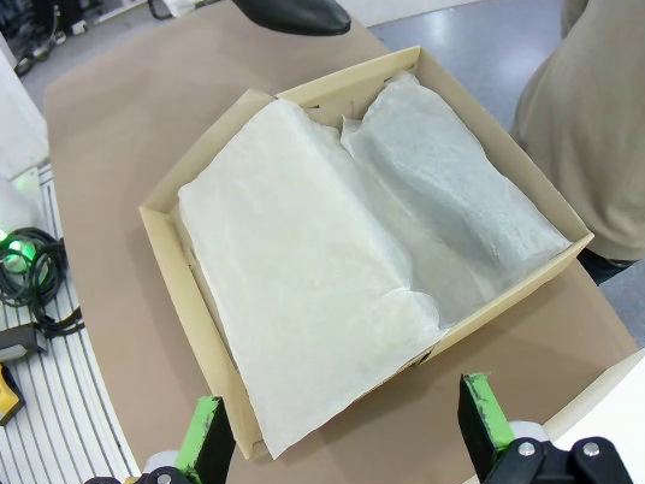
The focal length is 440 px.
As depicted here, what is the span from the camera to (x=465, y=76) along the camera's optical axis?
2019 millimetres

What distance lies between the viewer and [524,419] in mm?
421

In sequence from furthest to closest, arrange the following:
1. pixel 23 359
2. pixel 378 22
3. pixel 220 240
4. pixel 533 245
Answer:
pixel 378 22
pixel 23 359
pixel 220 240
pixel 533 245

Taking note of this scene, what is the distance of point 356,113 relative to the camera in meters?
0.575

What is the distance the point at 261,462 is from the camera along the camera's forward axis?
0.417 m

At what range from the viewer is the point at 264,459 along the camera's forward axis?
41.9 centimetres

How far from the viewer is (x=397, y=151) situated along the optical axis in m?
0.477

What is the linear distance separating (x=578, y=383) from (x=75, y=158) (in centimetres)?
78.6

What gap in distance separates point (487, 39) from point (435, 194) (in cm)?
221.9

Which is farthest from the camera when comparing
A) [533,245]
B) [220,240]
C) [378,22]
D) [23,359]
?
[378,22]

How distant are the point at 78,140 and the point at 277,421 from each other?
559 millimetres

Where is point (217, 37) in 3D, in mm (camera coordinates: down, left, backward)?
(-381, 201, -743)

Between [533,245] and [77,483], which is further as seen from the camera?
[77,483]

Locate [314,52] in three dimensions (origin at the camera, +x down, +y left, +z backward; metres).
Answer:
(-0.328, 0.016, -0.708)

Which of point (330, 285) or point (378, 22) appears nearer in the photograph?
point (330, 285)

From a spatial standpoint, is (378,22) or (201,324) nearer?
(201,324)

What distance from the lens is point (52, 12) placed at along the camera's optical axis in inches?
85.82

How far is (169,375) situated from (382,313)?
261mm

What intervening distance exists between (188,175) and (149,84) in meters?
0.290

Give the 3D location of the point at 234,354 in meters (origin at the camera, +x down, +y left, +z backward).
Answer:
(0.121, 0.097, -0.456)

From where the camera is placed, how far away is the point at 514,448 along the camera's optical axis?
0.087 meters

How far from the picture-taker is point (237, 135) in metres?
0.498

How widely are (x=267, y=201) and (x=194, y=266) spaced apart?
0.139 meters
